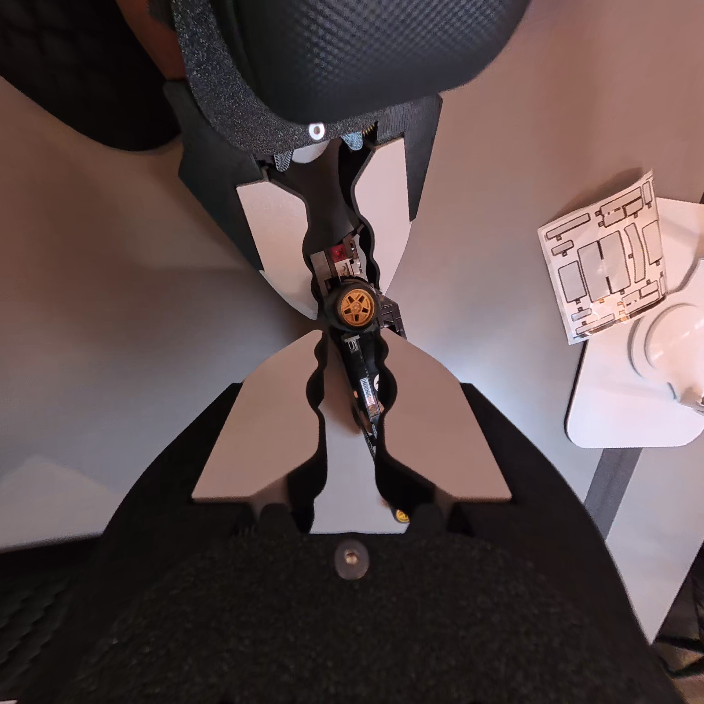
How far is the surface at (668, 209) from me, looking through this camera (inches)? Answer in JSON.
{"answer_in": 9.7}

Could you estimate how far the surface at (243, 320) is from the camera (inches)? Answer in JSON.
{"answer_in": 8.5}

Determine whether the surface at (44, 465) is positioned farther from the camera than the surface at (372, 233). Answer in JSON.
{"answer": true}

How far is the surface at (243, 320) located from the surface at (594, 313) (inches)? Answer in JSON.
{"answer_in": 11.4}

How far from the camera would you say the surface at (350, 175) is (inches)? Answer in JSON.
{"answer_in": 5.2}

